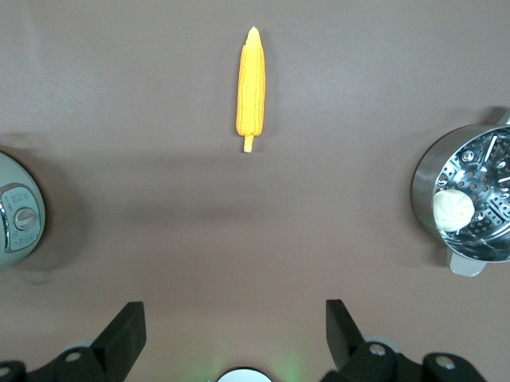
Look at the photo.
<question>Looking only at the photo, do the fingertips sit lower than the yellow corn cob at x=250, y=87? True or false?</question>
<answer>True.</answer>
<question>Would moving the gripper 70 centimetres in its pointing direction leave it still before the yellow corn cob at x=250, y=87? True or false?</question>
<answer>False.</answer>
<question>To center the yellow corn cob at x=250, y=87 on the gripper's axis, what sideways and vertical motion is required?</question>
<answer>Right by 0.4 centimetres / up by 19.4 centimetres.</answer>
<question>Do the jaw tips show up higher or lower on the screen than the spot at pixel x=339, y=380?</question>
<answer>Higher.</answer>
